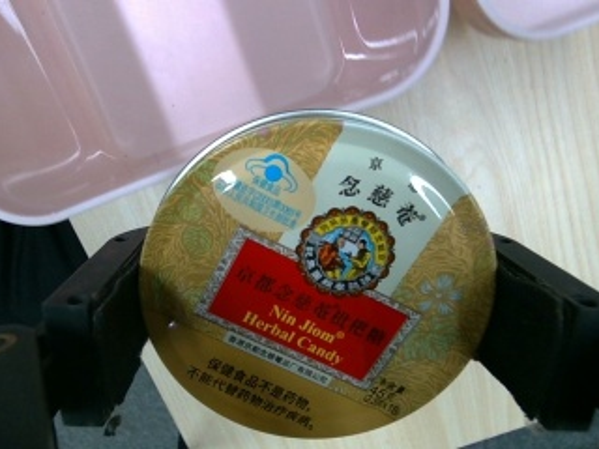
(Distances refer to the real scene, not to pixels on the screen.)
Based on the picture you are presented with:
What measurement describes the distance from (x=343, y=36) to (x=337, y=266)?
20.4 centimetres

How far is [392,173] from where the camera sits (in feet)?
0.216

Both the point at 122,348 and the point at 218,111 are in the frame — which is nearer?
the point at 122,348

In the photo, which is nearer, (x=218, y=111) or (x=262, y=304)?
(x=262, y=304)

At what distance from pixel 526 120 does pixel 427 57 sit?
174 millimetres

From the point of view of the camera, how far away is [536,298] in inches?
2.69

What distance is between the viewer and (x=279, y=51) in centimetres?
23.3

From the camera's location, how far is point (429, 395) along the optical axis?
0.079m

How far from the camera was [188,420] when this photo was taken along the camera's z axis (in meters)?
0.295

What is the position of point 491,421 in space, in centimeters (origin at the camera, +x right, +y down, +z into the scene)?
(14.7, 15.2, 32.3)

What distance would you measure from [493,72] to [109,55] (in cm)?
22.7

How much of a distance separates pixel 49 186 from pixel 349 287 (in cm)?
13.4

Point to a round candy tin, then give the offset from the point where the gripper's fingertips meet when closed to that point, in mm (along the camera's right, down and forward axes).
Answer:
(313, 275), offset (2, 2, -43)

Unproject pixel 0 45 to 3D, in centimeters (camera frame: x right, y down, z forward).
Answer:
(-16.9, -10.1, 21.6)

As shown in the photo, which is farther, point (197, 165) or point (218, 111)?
point (218, 111)

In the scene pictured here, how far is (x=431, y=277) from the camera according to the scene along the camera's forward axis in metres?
0.071

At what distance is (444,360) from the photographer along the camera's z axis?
0.076 m

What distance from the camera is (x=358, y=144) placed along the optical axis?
2.54 inches
